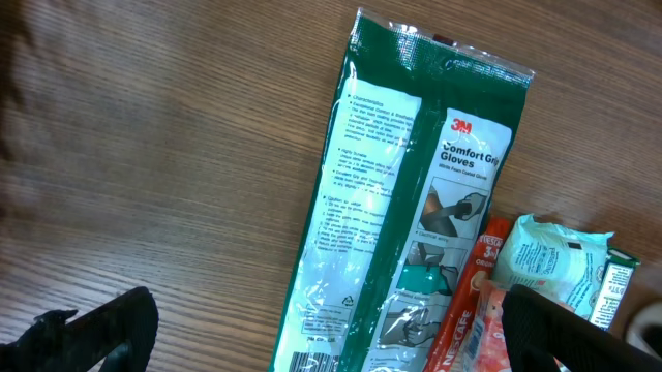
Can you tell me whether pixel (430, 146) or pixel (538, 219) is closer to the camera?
pixel (430, 146)

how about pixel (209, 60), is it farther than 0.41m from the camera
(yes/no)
No

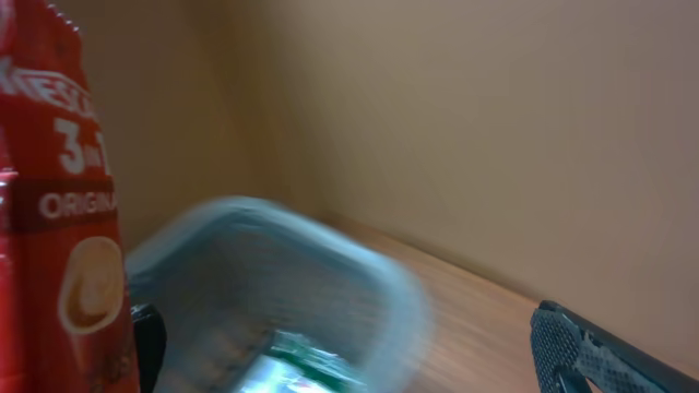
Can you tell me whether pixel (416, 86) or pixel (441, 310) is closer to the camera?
pixel (416, 86)

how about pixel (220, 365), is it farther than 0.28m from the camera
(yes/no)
Yes

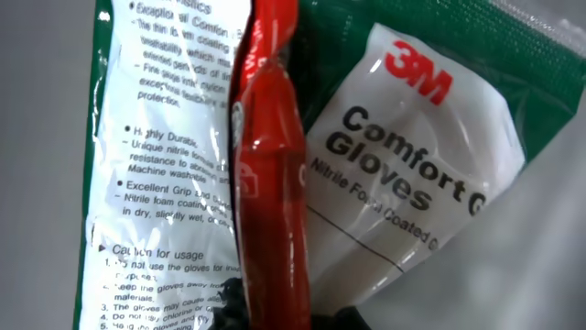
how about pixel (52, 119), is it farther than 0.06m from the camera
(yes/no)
Yes

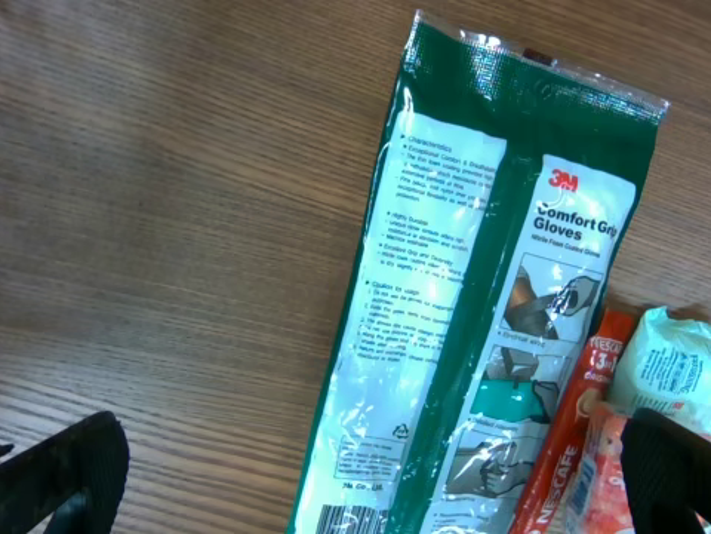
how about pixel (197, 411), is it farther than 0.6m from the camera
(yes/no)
No

